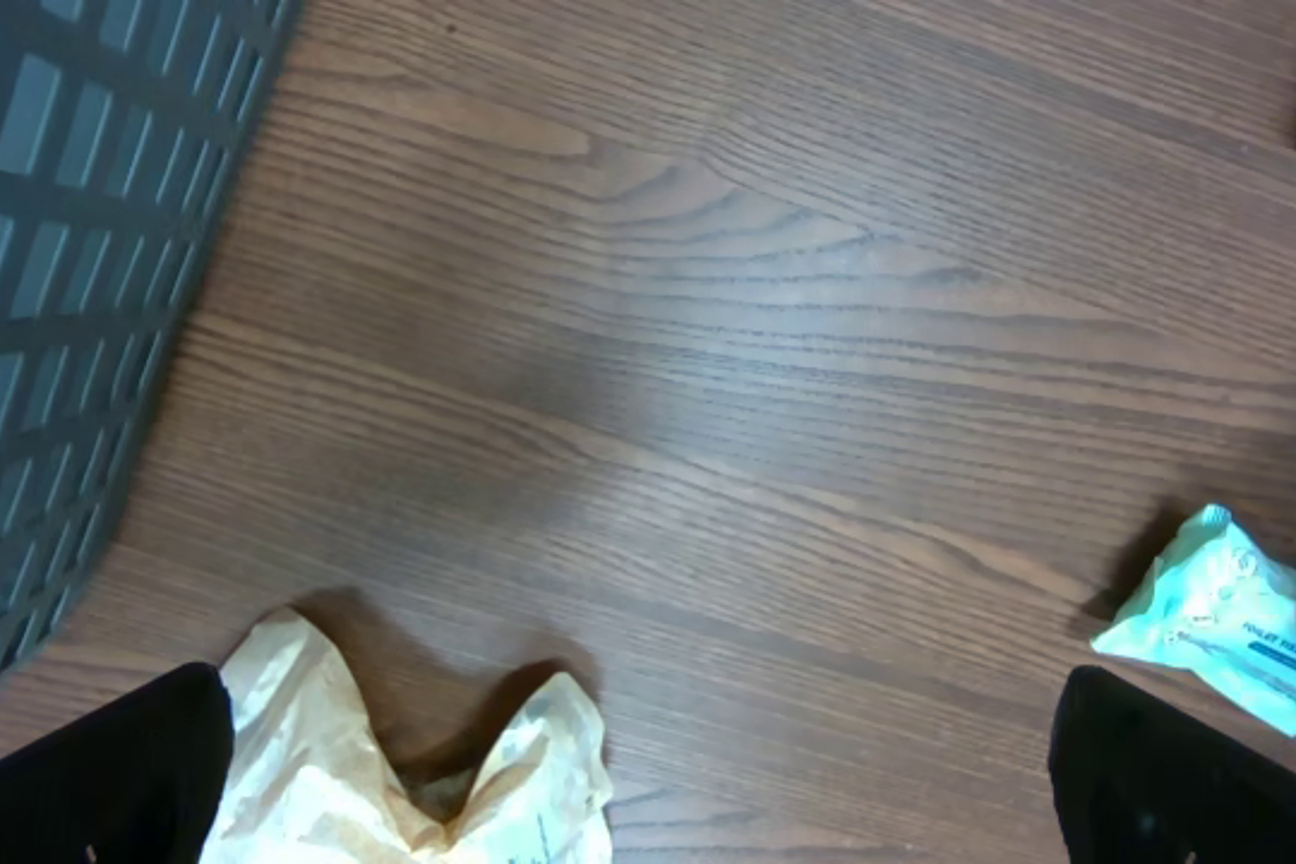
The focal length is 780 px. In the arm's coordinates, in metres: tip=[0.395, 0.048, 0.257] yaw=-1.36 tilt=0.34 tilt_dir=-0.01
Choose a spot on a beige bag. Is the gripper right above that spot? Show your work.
Beige bag: pixel (315, 802)
Where the gripper would land: (585, 437)
Offset right in the picture ≈ -0.110 m
Offset up in the picture ≈ -0.141 m
Picture right, in the arm's axes = (cos(yaw), sin(yaw)) = (cos(-1.36), sin(-1.36)) = (0.209, -0.978)
Picture up, in the arm's axes = (-sin(yaw), cos(yaw)) = (0.978, 0.209)
Move = offset right × picture right + offset up × picture up = -0.110 × (0.209, -0.978) + (-0.141) × (0.978, 0.209) = (-0.161, 0.078) m
Target = tip + move = (0.395, 0.048) + (-0.161, 0.078) = (0.234, 0.126) m
Length of the move = √((-0.161)² + 0.078²) = 0.179 m
Lined up (within 0.02 m)? 0.179 ≥ 0.02, so no
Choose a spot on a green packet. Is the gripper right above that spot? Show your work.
Green packet: pixel (1227, 615)
Where the gripper would land: (585, 437)
Offset right in the picture ≈ 0.302 m
Offset up in the picture ≈ -0.082 m
Picture right, in the arm's axes = (cos(yaw), sin(yaw)) = (cos(-1.36), sin(-1.36)) = (0.209, -0.978)
Picture up, in the arm's axes = (-sin(yaw), cos(yaw)) = (0.978, 0.209)
Move = offset right × picture right + offset up × picture up = 0.302 × (0.209, -0.978) + (-0.082) × (0.978, 0.209) = (-0.017, -0.312) m
Target = tip + move = (0.395, 0.048) + (-0.017, -0.312) = (0.378, -0.264) m
Length of the move = √((-0.017)² + (-0.312)²) = 0.312 m
Lined up (within 0.02 m)? 0.312 ≥ 0.02, so no
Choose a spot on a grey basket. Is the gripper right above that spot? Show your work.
Grey basket: pixel (58, 111)
Where the gripper would land: (585, 437)
Offset right in the picture ≈ -0.128 m
Offset up in the picture ≈ 0.098 m
Picture right, in the arm's axes = (cos(yaw), sin(yaw)) = (cos(-1.36), sin(-1.36)) = (0.209, -0.978)
Picture up, in the arm's axes = (-sin(yaw), cos(yaw)) = (0.978, 0.209)
Move = offset right × picture right + offset up × picture up = -0.128 × (0.209, -0.978) + 0.098 × (0.978, 0.209) = (0.069, 0.146) m
Target = tip + move = (0.395, 0.048) + (0.069, 0.146) = (0.464, 0.194) m
Length of the move = √(0.069² + 0.146²) = 0.161 m
Lined up (within 0.02 m)? 0.161 ≥ 0.02, so no
